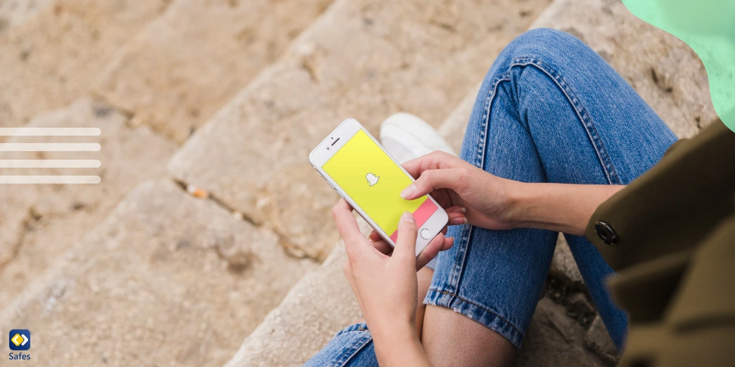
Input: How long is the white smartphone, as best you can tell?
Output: 14.2 cm.
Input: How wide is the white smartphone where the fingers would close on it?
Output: 6.2 cm.
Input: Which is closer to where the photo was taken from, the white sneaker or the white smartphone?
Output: The white smartphone.
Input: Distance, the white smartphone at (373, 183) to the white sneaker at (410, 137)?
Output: 19.8 cm.
